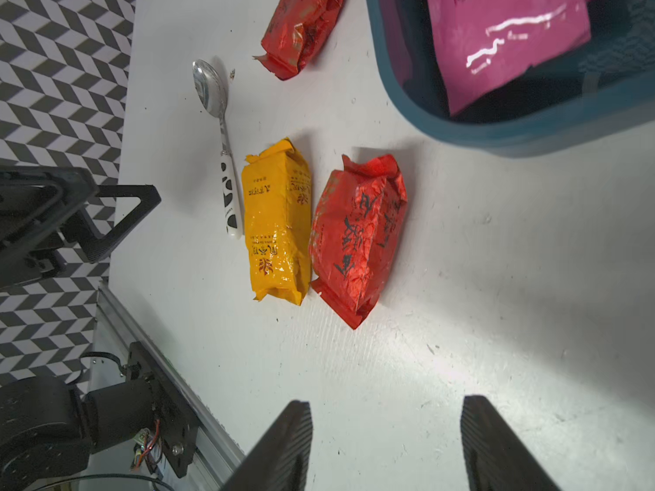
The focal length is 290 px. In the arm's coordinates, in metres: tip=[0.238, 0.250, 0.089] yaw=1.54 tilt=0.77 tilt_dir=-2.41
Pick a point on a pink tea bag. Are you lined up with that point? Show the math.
Pink tea bag: pixel (507, 15)
Going straight down, the gripper lands at: (445, 340)
Gap right in the image ≈ 0.039 m
Gap up in the image ≈ 0.128 m
Image right, in the arm's axes = (cos(yaw), sin(yaw)) = (cos(1.54), sin(1.54)) = (0.031, 1.000)
Image up, in the arm's axes = (-sin(yaw), cos(yaw)) = (-1.000, 0.031)
Move = gap right × image right + gap up × image up = 0.039 × (0.031, 1.000) + 0.128 × (-1.000, 0.031) = (-0.127, 0.043) m
Goal = tip + move = (0.238, 0.250) + (-0.127, 0.043) = (0.111, 0.293) m
Distance to move = √((-0.127)² + 0.043²) = 0.134 m
Lined up (within 0.02 m)? 0.134 ≥ 0.02, so no
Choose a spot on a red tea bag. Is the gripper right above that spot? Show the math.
Red tea bag: pixel (362, 208)
Going straight down, the gripper lands at: (445, 340)
Gap right in the image ≈ -0.037 m
Gap up in the image ≈ 0.069 m
Image right, in the arm's axes = (cos(yaw), sin(yaw)) = (cos(1.54), sin(1.54)) = (0.031, 1.000)
Image up, in the arm's axes = (-sin(yaw), cos(yaw)) = (-1.000, 0.031)
Move = gap right × image right + gap up × image up = -0.037 × (0.031, 1.000) + 0.069 × (-1.000, 0.031) = (-0.070, -0.035) m
Goal = tip + move = (0.238, 0.250) + (-0.070, -0.035) = (0.168, 0.215) m
Distance to move = √((-0.070)² + (-0.035)²) = 0.078 m
Lined up (within 0.02 m)? 0.078 ≥ 0.02, so no
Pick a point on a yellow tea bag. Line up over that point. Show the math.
Yellow tea bag: pixel (277, 175)
Going straight down, the gripper lands at: (445, 340)
Gap right in the image ≈ -0.110 m
Gap up in the image ≈ 0.096 m
Image right, in the arm's axes = (cos(yaw), sin(yaw)) = (cos(1.54), sin(1.54)) = (0.031, 1.000)
Image up, in the arm's axes = (-sin(yaw), cos(yaw)) = (-1.000, 0.031)
Move = gap right × image right + gap up × image up = -0.110 × (0.031, 1.000) + 0.096 × (-1.000, 0.031) = (-0.099, -0.107) m
Goal = tip + move = (0.238, 0.250) + (-0.099, -0.107) = (0.139, 0.143) m
Distance to move = √((-0.099)² + (-0.107)²) = 0.146 m
Lined up to begin with (within 0.02 m)? 0.146 ≥ 0.02, so no
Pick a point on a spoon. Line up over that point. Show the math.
Spoon: pixel (210, 88)
Going straight down, the gripper lands at: (445, 340)
Gap right in the image ≈ -0.235 m
Gap up in the image ≈ 0.202 m
Image right, in the arm's axes = (cos(yaw), sin(yaw)) = (cos(1.54), sin(1.54)) = (0.031, 1.000)
Image up, in the arm's axes = (-sin(yaw), cos(yaw)) = (-1.000, 0.031)
Move = gap right × image right + gap up × image up = -0.235 × (0.031, 1.000) + 0.202 × (-1.000, 0.031) = (-0.209, -0.229) m
Goal = tip + move = (0.238, 0.250) + (-0.209, -0.229) = (0.029, 0.021) m
Distance to move = √((-0.209)² + (-0.229)²) = 0.310 m
Lined up to begin with (within 0.02 m)? 0.310 ≥ 0.02, so no
